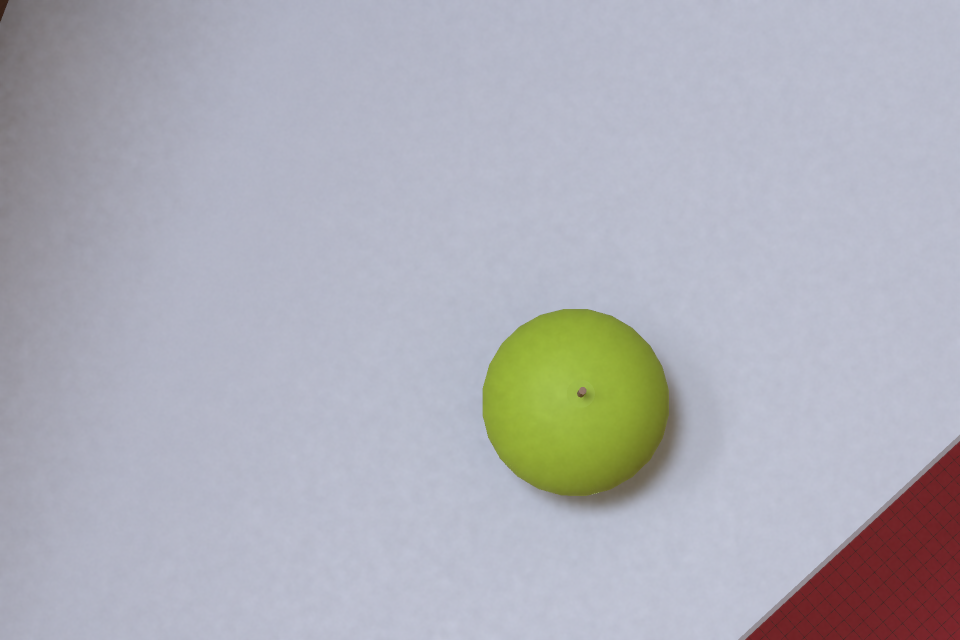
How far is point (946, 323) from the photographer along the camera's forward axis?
25.32 inches

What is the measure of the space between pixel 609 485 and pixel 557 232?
0.348 ft

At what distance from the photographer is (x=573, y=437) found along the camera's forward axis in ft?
1.893

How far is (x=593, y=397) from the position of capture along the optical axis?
57.7 centimetres

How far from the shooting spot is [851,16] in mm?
660

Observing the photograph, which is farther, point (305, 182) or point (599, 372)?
point (305, 182)

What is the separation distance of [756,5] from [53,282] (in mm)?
289

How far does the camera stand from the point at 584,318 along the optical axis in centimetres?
59.3

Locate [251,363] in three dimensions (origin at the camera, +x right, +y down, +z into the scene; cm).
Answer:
(-8.6, 1.6, 63.9)

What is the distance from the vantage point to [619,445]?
0.580m

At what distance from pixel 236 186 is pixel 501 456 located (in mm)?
149

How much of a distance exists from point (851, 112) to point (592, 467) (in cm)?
18.1

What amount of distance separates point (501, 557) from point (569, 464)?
6.6 centimetres

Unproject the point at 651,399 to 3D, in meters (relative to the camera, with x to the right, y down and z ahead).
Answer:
(0.059, 0.027, 0.586)

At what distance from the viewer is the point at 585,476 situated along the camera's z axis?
0.585m

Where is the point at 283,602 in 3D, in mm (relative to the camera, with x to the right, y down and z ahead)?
(-72, 104, 626)

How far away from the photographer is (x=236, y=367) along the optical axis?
63.9 cm

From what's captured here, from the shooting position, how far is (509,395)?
1.919 feet

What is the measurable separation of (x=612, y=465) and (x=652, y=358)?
41 millimetres

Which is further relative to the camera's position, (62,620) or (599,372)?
(62,620)

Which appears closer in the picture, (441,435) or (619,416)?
(619,416)
